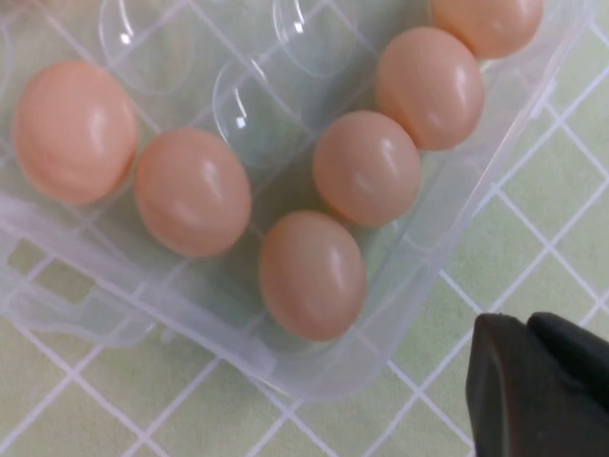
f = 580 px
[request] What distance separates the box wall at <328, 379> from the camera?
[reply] Approximately 24.1 cm.
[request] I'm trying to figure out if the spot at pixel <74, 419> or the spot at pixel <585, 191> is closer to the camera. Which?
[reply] That would be the spot at pixel <74, 419>.
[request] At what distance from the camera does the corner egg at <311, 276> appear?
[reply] Around 20.4 cm.
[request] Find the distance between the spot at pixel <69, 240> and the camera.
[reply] Depth: 22.3 cm.
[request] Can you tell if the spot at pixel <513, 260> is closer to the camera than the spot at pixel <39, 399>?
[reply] no
